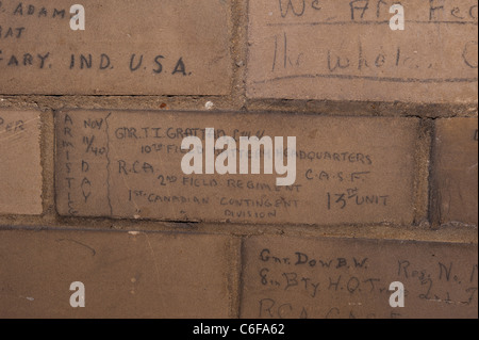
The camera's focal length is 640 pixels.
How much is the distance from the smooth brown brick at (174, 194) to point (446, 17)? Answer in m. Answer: around 0.195 m
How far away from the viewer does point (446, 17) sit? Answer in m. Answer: around 0.379 m
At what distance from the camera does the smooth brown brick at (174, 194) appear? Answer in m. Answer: around 0.397 m
